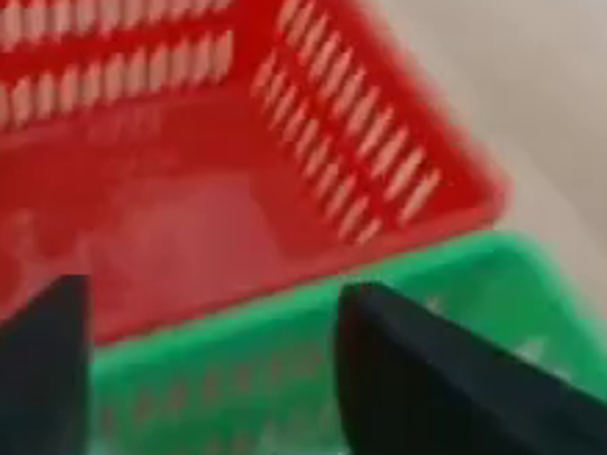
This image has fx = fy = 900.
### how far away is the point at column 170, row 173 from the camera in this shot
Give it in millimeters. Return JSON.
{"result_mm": 258}

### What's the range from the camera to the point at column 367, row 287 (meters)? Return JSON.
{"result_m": 0.103}

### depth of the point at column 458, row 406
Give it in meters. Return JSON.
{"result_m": 0.076}

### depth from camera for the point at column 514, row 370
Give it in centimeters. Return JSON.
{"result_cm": 8.2}

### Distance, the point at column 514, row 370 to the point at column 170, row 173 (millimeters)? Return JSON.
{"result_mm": 187}

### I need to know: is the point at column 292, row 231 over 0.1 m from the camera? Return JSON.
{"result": true}

